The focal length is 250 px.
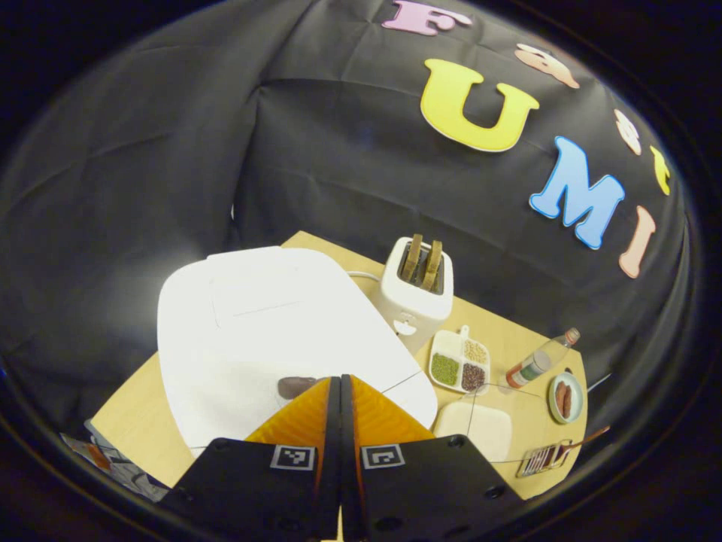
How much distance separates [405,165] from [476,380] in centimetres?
65.5

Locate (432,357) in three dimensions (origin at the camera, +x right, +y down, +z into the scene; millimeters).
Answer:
(164, 215, 487)

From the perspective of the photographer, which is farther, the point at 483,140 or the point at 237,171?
the point at 237,171

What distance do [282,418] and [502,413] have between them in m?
0.54

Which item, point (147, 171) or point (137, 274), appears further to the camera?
point (137, 274)

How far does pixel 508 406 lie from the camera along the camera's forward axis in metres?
0.39

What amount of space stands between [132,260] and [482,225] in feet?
3.54

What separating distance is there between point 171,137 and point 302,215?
53.7 centimetres

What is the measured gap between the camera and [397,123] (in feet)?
1.80

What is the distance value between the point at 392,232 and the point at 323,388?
2.246ft

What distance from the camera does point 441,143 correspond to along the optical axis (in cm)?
55.4

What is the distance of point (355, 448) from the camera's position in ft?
0.21

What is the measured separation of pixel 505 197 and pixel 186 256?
1.06 meters

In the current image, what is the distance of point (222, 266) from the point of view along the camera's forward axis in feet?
0.92

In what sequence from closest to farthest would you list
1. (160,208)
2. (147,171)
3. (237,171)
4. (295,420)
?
(295,420) < (147,171) < (160,208) < (237,171)

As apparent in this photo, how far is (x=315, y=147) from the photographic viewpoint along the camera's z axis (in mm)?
640

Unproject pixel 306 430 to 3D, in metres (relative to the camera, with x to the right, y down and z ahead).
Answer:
(-0.021, 0.075, 0.077)

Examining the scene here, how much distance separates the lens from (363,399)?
111 mm

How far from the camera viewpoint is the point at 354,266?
723mm

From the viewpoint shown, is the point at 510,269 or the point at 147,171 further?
the point at 510,269

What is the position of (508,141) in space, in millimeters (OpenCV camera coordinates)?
(431, -409, 488)

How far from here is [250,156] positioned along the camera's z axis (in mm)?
692

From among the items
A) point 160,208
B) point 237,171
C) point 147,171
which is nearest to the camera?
point 147,171
